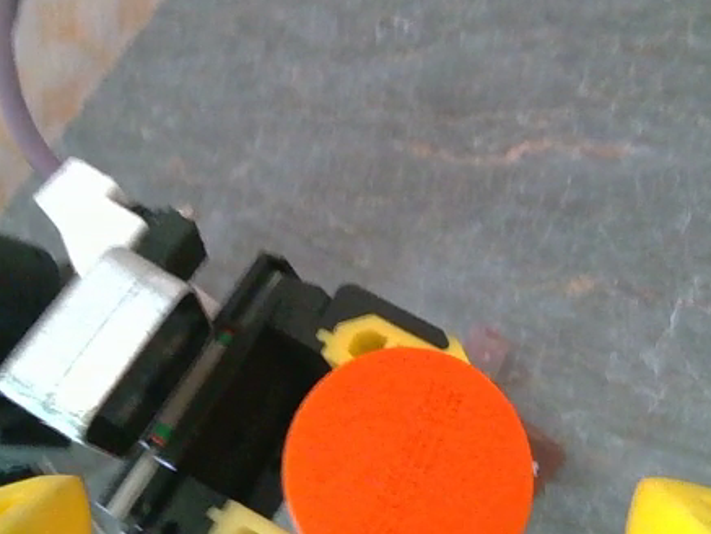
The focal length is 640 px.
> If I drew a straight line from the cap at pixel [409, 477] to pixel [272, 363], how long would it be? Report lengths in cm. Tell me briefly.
The 3D distance between the cap at pixel [409, 477] and pixel [272, 363] comes to 9.3 centimetres.
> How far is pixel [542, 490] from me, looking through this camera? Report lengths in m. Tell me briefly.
Pixel [542, 490] has a depth from the camera of 0.385 metres.
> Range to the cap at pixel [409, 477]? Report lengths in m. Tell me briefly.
The depth of the cap at pixel [409, 477] is 0.124 metres.
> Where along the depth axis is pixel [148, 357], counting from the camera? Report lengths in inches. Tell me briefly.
Seen from the camera, pixel [148, 357] lies at a depth of 5.7 inches.
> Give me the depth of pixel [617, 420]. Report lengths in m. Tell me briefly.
Seen from the camera, pixel [617, 420] lies at a depth of 0.386 metres.
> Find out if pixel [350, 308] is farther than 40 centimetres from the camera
No
